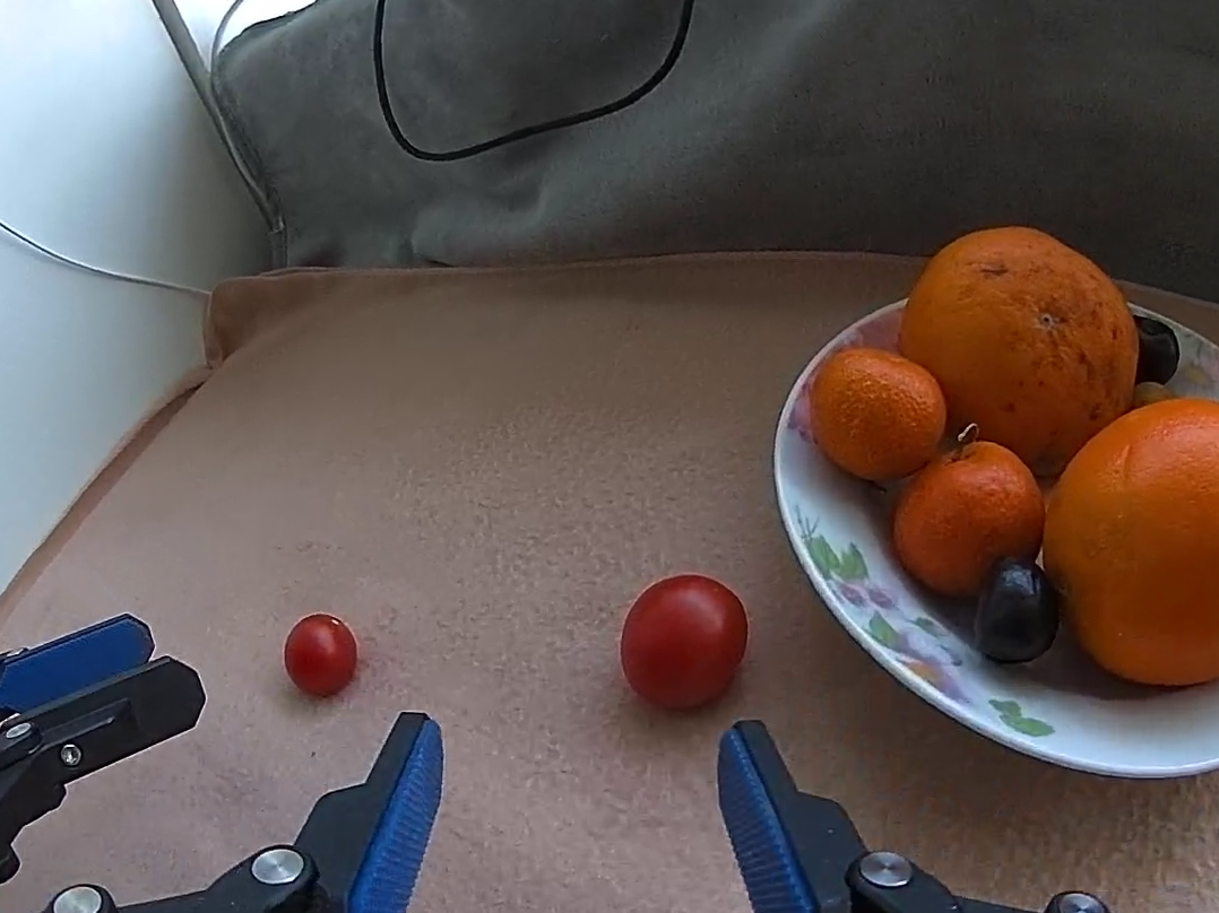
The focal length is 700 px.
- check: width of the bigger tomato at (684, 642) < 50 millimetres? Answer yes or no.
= Yes
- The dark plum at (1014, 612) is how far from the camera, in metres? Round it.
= 0.13
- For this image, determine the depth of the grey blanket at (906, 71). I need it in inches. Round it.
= 7
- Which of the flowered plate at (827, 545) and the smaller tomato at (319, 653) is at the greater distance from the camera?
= smaller tomato
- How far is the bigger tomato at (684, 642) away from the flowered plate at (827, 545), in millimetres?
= 42
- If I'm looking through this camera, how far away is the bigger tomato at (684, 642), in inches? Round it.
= 6
